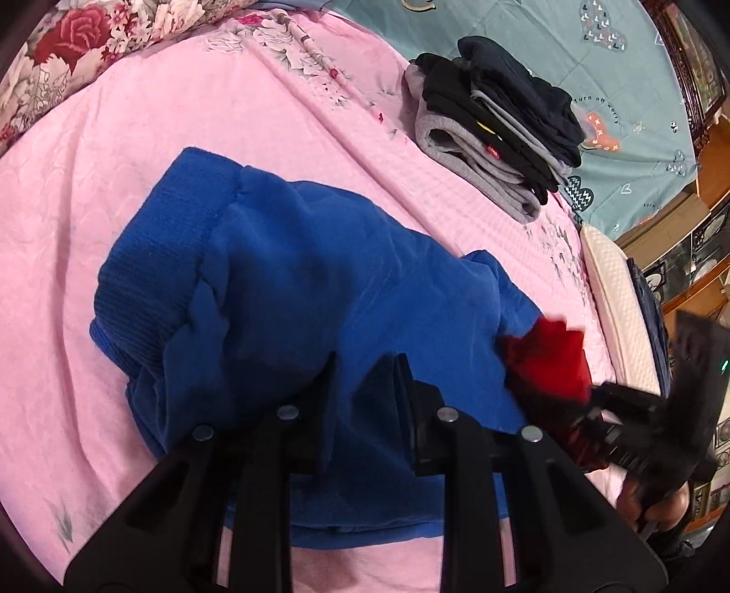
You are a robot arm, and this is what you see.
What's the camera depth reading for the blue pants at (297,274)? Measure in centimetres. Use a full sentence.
Looking through the camera, the blue pants at (297,274) is about 8.7 centimeters away.
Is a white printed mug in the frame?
no
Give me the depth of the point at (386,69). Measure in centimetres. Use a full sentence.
The estimated depth of the point at (386,69) from the camera is 34.5 centimeters.
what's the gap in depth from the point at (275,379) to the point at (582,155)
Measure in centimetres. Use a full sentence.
The camera's distance to the point at (582,155) is greater than its distance to the point at (275,379) by 45.4 centimeters.
